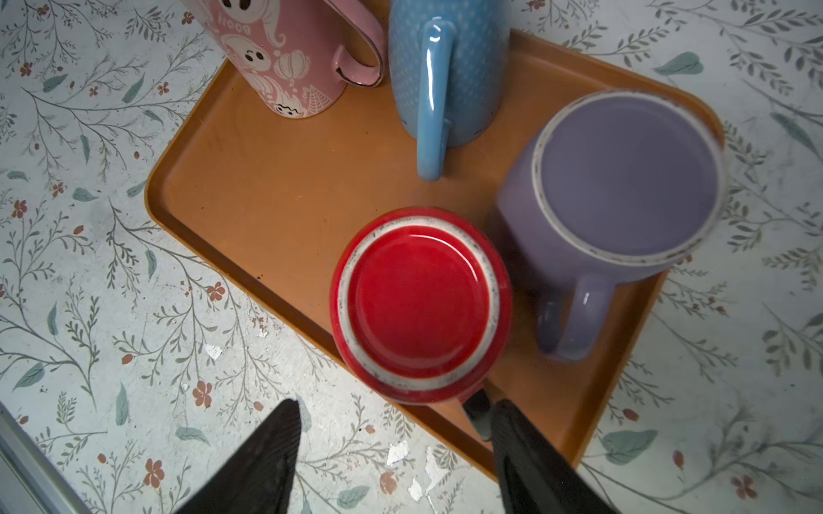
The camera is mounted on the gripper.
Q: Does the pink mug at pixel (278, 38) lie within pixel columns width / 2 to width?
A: No.
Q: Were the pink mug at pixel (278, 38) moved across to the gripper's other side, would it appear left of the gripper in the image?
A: No.
